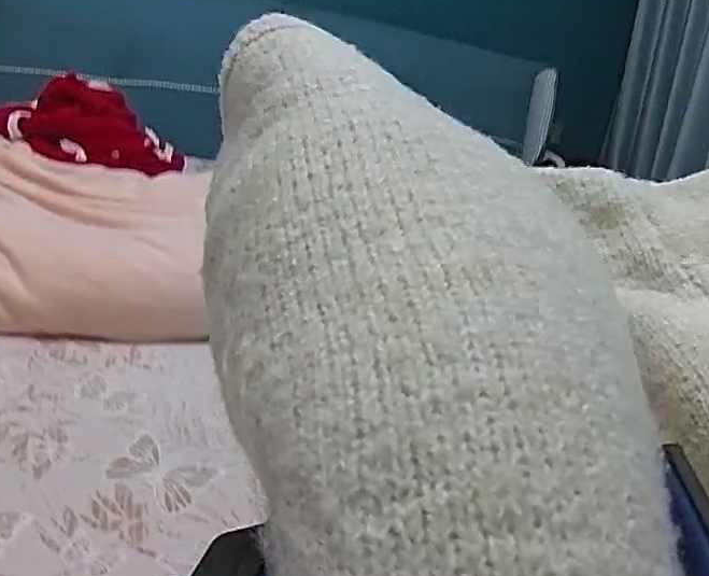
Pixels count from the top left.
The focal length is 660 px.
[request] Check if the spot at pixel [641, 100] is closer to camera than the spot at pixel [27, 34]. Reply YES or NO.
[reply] NO
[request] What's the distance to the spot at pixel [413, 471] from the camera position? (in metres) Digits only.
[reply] 0.08
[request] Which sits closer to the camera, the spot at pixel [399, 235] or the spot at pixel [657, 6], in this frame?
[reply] spot at pixel [399, 235]
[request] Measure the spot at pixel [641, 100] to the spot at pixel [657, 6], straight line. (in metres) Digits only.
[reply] 0.38
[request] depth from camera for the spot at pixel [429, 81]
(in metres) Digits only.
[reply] 2.05
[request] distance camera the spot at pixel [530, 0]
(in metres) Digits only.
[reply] 2.15
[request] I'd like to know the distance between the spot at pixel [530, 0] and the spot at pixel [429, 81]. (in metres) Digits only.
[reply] 0.53
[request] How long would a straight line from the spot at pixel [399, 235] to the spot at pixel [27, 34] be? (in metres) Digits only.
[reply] 1.94
